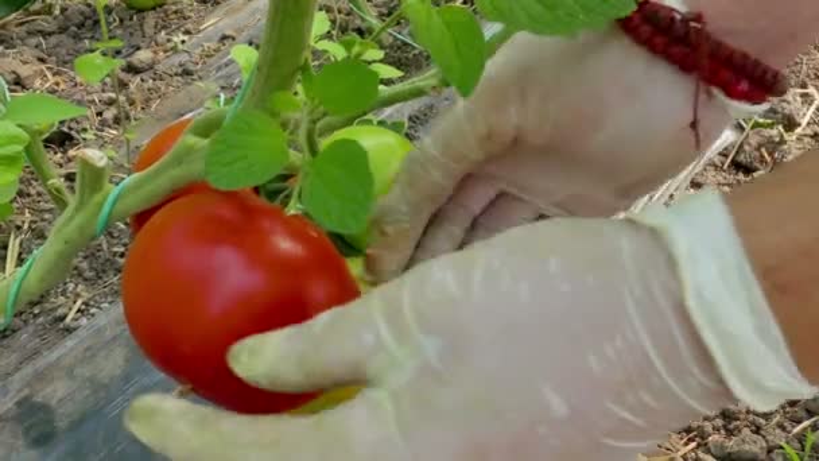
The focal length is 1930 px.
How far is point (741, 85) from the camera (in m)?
0.717
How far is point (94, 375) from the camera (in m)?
0.834
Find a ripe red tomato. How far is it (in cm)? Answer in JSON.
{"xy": [225, 287], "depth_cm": 67.7}
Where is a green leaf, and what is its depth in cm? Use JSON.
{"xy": [340, 188], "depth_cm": 65.4}
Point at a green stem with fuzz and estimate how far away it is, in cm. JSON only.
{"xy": [410, 88], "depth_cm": 72.6}
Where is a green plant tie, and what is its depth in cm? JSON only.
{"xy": [109, 206], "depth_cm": 73.8}
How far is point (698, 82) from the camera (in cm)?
71.9
